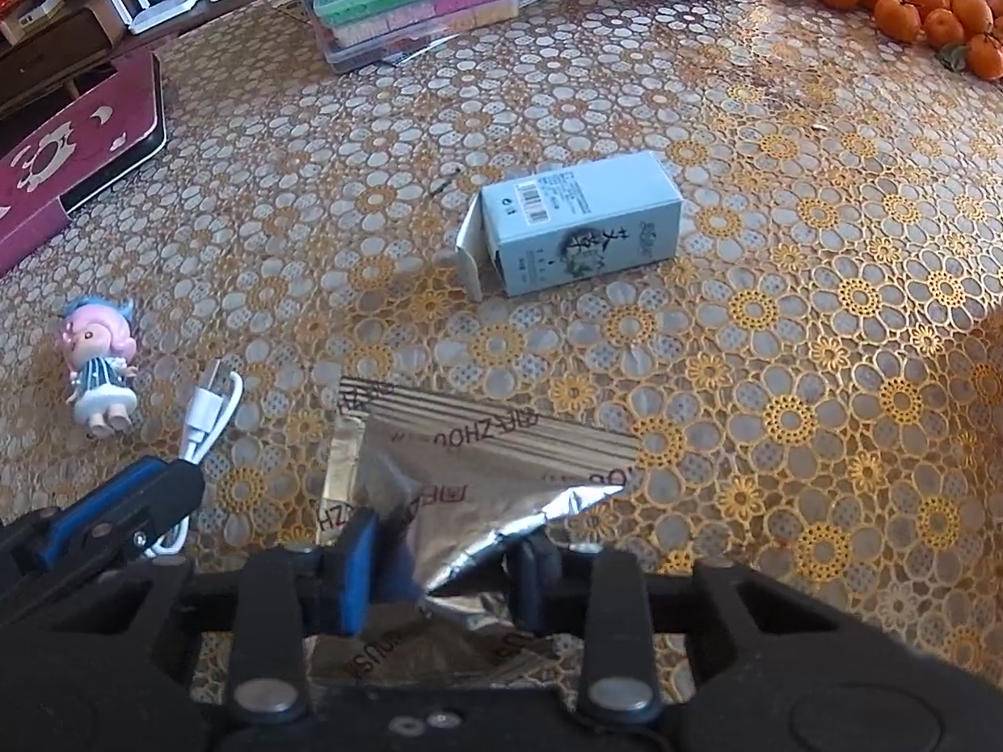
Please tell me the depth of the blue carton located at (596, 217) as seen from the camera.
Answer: ~0.200 meters
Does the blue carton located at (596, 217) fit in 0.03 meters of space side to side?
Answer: no
